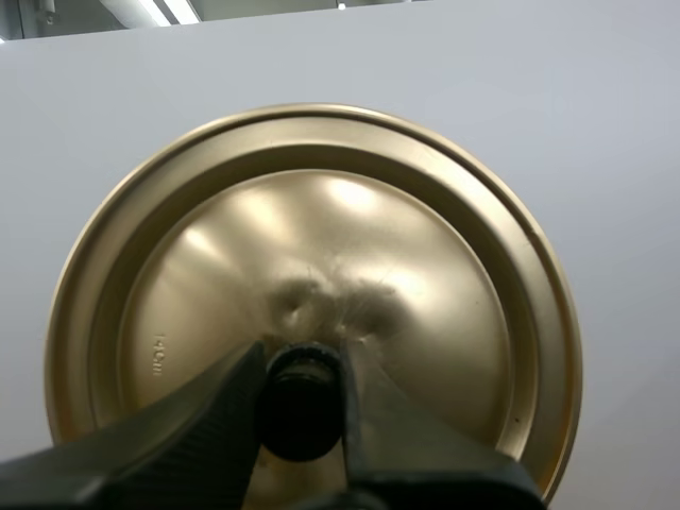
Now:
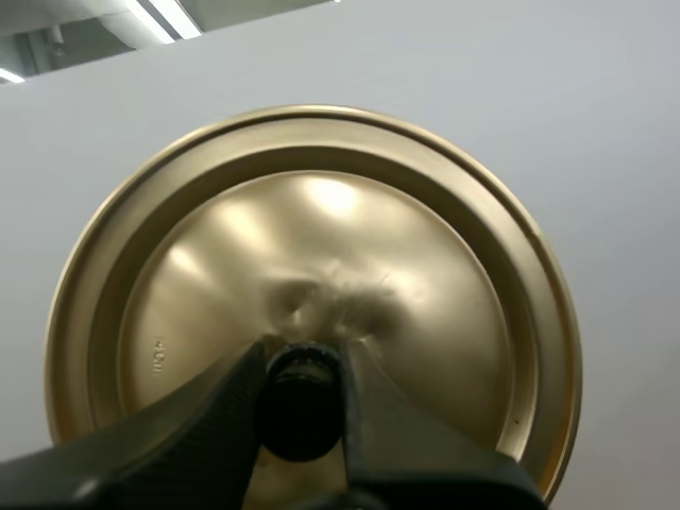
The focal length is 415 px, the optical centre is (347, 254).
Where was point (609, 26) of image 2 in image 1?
[610, 94]
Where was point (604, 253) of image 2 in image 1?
[588, 309]
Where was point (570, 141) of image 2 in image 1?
[565, 197]
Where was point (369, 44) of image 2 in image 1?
[383, 80]
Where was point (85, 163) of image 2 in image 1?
[88, 158]
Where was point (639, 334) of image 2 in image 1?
[615, 392]
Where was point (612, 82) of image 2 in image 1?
[610, 146]
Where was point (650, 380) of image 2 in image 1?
[623, 440]
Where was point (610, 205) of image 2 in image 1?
[598, 263]
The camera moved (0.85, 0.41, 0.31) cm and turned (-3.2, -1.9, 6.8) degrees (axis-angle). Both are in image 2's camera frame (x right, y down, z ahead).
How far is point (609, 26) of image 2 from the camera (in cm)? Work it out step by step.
In image 1: (610, 94)
Lens distortion: small
With the camera's turn undone = (610, 94) rotated by (3.2, 1.9, -6.8) degrees = (613, 30)
Shift in x = 613 - 609 = 4 px, too small to triangulate
Depth ≈ 46.6 cm
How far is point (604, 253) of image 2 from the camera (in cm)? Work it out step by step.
In image 1: (588, 309)
Lens distortion: small
With the camera's turn undone = (588, 309) rotated by (3.2, 1.9, -6.8) degrees = (609, 256)
Shift in x = 609 - 604 = 5 px, too small to triangulate
Depth ≈ 43.7 cm
